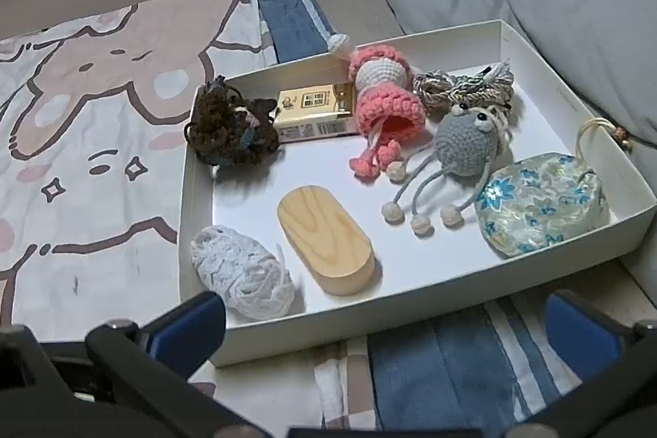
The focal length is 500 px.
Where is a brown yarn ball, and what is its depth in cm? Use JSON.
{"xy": [232, 130], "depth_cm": 38.6}
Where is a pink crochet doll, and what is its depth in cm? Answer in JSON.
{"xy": [386, 103], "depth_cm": 39.0}
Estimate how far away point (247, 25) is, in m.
0.61
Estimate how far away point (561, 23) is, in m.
0.42
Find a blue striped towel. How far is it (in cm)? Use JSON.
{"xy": [447, 378], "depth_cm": 27.9}
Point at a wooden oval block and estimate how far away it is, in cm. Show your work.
Location: (326, 240)
Edge pixels: (301, 260), (355, 221)
Span in the image = sqrt((355 - 301)**2 + (260 - 221)**2) = 67 px
Actual span ~ 4.6 cm
Distance from the camera = focal length * actual span / span in the image = 500 * 4.6 / 67 = 34.3 cm
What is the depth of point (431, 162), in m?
0.41
